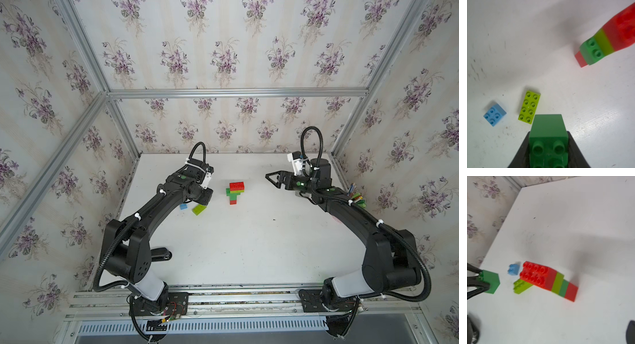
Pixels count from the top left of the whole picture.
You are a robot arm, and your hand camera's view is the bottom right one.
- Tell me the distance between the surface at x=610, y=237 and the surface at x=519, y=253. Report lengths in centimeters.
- 33.1 cm.
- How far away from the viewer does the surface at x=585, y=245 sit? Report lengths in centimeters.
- 38.5 cm.
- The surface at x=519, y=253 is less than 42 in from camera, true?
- Yes.
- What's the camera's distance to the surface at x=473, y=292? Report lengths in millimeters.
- 317 mm.
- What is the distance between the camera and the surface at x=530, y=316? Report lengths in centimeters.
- 42.2 cm.
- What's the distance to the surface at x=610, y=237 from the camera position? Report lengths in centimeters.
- 34.8 cm.
